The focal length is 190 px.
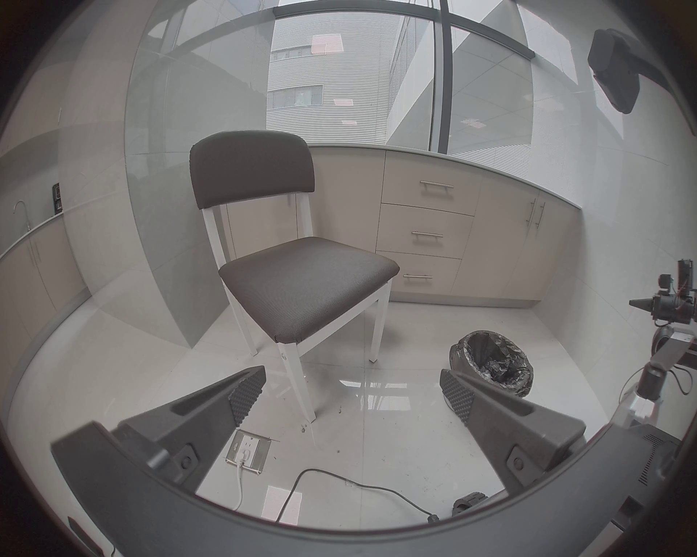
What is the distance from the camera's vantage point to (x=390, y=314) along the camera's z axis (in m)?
1.013

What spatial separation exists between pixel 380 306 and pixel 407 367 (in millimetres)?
337

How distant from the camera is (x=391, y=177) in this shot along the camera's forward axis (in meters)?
0.715

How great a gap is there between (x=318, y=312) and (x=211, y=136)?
1.650 ft

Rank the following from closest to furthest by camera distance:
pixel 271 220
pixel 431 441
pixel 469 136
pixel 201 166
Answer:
1. pixel 201 166
2. pixel 431 441
3. pixel 271 220
4. pixel 469 136

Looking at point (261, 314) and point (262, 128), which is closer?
point (261, 314)

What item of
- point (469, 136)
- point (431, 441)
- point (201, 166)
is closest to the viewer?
point (201, 166)

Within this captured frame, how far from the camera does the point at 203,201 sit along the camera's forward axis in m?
0.377

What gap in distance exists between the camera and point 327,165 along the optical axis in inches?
27.84

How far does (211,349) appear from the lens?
700mm

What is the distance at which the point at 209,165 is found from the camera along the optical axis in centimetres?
35.3

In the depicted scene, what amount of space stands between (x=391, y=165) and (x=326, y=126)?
0.721 m

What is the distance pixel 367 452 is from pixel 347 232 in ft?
2.773

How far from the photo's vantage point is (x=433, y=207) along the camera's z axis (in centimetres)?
76.2

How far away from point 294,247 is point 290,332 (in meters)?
0.351

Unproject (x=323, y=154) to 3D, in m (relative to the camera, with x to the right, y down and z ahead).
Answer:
(-0.102, -0.509, 0.684)

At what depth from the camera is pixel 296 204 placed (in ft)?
2.623

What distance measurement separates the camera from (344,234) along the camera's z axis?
861mm

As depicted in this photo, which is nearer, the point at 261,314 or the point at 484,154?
the point at 261,314

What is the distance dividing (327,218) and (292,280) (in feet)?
1.665

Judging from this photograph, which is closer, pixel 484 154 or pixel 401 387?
pixel 401 387

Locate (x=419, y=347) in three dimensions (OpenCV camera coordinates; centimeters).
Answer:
(32.5, 31.7, 80.8)

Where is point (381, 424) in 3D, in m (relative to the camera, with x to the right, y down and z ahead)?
(0.107, 0.474, 0.514)
